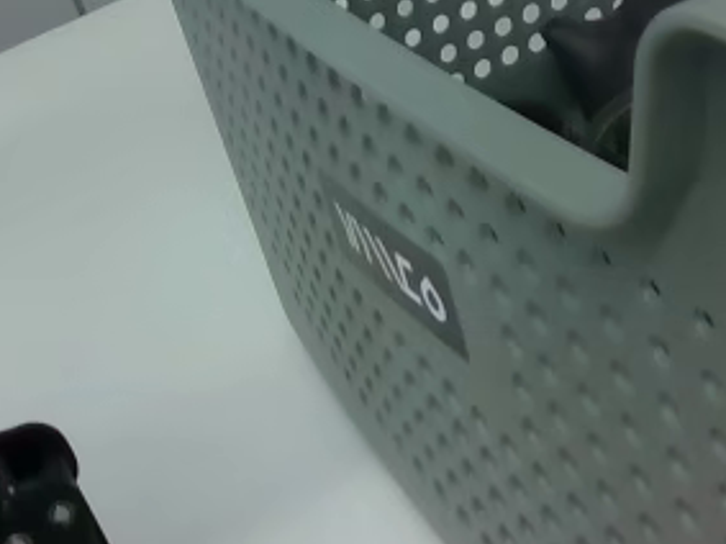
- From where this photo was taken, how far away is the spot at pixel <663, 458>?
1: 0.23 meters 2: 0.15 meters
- 1
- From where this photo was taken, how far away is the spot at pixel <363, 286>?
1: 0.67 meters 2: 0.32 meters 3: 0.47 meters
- 2
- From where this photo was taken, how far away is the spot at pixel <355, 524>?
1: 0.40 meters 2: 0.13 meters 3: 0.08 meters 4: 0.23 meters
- 1
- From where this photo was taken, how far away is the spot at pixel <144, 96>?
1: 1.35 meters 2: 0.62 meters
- 2
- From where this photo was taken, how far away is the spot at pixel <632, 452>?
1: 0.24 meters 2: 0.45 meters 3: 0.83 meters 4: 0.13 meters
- 1
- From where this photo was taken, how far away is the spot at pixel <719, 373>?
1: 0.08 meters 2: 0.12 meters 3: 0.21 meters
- 3
